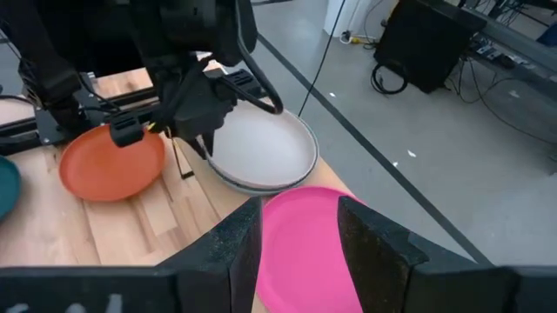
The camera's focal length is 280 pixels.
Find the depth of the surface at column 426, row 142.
2.03 m
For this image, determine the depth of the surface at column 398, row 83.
2.43 m
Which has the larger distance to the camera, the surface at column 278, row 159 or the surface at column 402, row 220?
the surface at column 402, row 220
